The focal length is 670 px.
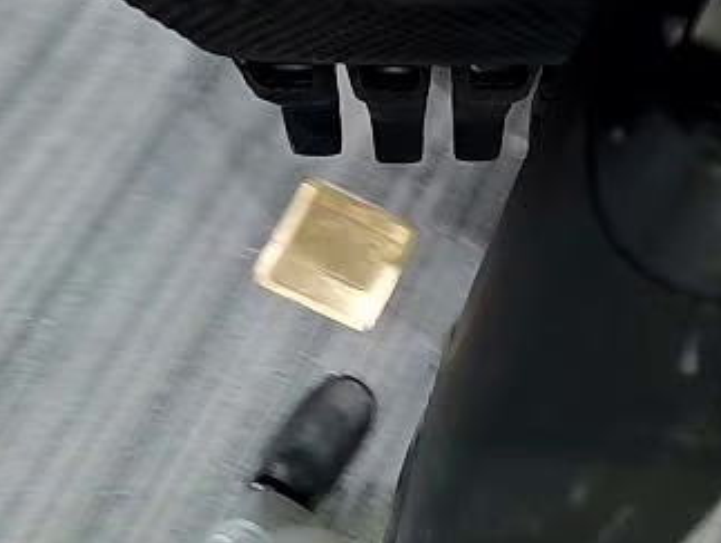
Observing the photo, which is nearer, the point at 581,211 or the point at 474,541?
the point at 581,211

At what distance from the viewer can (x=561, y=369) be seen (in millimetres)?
60

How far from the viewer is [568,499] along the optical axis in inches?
2.72

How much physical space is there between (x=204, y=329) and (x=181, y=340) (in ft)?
0.069

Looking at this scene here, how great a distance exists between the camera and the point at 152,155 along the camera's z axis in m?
0.668

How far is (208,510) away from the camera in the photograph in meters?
0.599

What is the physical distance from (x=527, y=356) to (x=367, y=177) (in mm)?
606

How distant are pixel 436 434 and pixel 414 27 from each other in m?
0.048

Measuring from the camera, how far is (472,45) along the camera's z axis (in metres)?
0.068

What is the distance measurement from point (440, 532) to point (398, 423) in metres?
0.530

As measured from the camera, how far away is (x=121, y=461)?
609 millimetres

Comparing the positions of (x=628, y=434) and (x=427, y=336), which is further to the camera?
(x=427, y=336)

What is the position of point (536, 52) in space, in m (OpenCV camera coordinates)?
(0.018, -0.022, 0.067)

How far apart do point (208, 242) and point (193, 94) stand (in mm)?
148

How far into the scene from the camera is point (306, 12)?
6.3 cm

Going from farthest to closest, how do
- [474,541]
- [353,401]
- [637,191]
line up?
[353,401]
[474,541]
[637,191]

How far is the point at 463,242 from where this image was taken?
0.644m

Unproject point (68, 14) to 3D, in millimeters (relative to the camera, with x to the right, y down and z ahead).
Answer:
(-277, -246, 701)

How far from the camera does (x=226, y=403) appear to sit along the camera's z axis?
0.617 m

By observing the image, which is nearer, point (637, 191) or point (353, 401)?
point (637, 191)

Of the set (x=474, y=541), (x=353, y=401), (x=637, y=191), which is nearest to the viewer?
(x=637, y=191)

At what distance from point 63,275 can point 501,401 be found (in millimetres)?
638

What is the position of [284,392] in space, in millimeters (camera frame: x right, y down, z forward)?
(-65, 108, 618)
